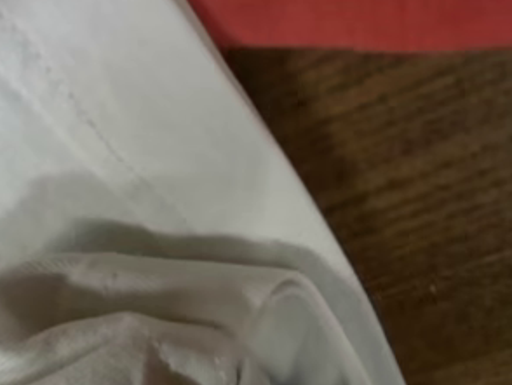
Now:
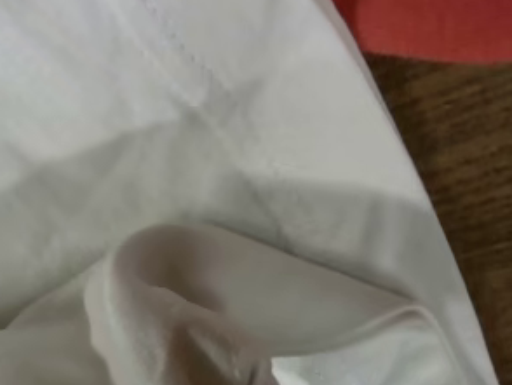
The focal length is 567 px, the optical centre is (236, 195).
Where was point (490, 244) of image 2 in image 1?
[478, 257]
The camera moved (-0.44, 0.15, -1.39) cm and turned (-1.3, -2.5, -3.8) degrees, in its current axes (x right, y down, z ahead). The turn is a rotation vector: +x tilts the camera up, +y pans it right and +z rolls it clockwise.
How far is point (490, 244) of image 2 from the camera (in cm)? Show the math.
Same point in image 1: (478, 257)
Lens distortion: small
Corrected for the turn = (478, 257) rotated by (1.3, 2.5, 3.8) degrees = (503, 262)
Parallax in y = 262 - 244 = 18 px
Pixels from centre = 262 - 195 = 67 px
Depth = (focal length * move down - pixels from centre * move ahead) / parallax = (567 * 0.15 - 67 * (-1.39)) / 18 = (85.05 - (-93.13)) / 18 = 178.18 / 18 = 9.9 cm
